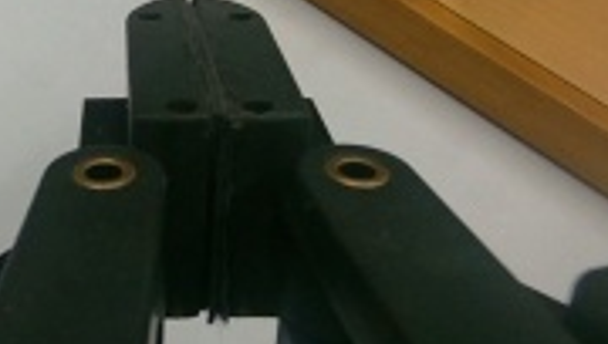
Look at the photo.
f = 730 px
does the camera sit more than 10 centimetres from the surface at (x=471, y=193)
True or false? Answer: true
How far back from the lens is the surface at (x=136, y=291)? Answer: 6.1 centimetres
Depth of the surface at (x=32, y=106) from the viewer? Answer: 18.6 centimetres
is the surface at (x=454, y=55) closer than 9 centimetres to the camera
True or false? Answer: false
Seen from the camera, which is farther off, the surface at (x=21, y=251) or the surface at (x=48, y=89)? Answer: the surface at (x=48, y=89)
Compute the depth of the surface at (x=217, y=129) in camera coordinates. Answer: 8.4 centimetres
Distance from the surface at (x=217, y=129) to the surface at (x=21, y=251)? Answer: 2.9 centimetres
